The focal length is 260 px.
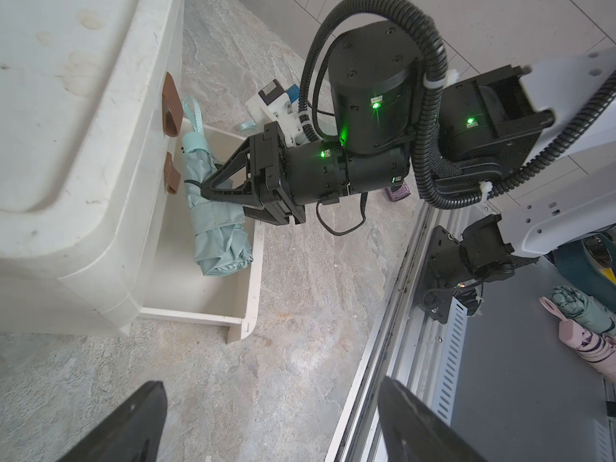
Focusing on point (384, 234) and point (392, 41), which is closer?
point (392, 41)

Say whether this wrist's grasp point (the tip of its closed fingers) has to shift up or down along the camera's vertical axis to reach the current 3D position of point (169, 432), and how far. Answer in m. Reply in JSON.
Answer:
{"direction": "down", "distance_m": 0.151}

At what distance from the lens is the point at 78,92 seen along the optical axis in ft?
0.354

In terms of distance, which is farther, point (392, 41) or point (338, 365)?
point (338, 365)

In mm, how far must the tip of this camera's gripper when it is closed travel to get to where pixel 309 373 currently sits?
297

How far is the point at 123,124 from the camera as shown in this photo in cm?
10.6

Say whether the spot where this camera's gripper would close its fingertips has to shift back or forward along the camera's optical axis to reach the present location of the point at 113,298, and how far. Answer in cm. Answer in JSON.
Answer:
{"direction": "forward", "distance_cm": 5.1}

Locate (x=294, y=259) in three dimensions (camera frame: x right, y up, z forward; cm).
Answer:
(-2.5, -4.4, 41.6)

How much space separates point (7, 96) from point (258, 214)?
18.2cm

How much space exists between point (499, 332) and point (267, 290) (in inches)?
19.79

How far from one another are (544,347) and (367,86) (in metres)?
0.724

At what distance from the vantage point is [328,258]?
1.475 ft

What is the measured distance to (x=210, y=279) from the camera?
1.104ft

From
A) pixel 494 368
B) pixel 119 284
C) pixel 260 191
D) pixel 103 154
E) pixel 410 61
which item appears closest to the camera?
pixel 103 154

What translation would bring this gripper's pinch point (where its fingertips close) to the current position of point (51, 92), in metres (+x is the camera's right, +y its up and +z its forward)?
(-0.101, 0.112, 0.010)

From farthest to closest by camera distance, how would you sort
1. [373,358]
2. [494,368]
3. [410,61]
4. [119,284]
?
1. [494,368]
2. [373,358]
3. [410,61]
4. [119,284]

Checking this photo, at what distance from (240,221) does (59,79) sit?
0.165 m

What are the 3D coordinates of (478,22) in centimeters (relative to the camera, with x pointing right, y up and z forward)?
(31.8, 37.2, 56.0)

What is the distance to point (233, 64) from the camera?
1.710 feet

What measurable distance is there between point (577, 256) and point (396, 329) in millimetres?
588

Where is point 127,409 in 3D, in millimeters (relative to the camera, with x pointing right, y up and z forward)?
(-53, -49, 67)

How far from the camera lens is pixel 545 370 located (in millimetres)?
595

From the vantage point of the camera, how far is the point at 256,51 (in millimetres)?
574

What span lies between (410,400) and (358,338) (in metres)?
0.362

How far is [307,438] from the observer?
32.3 centimetres

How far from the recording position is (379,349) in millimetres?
432
